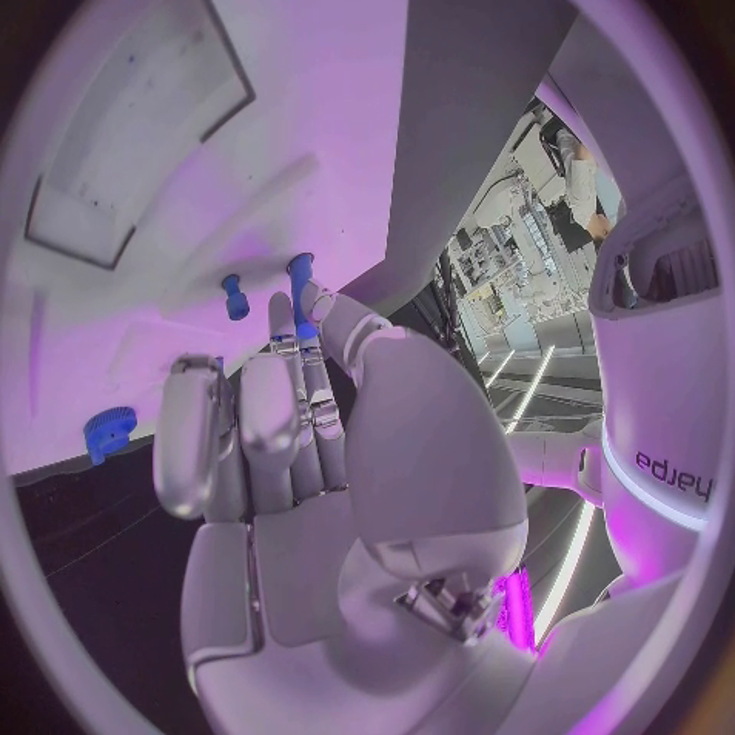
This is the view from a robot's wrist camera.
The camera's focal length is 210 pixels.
which is deeper the spot at pixel [345, 267] or the spot at pixel [404, 262] the spot at pixel [404, 262]
Please give distance of the spot at pixel [211, 281] from the spot at pixel [524, 450]. ~53.2 centimeters
What distance is the spot at pixel [211, 281] from the camera at? ~9.7 centimeters
Judge whether the spot at pixel [278, 225] lies more than 7 centimeters away from the camera. Yes or no? yes
the spot at pixel [524, 450] further than 62 centimeters from cam
Yes or no? no
Kindly provide the distance between the spot at pixel [416, 251] and the spot at pixel [339, 198]. ~20.9 centimeters
From this vantage point, how far off is the spot at pixel [416, 251]? ~29.4 centimeters
What is the Euclidean distance between the spot at pixel [404, 262] and the spot at pixel [345, 267]? ~13.9 centimeters
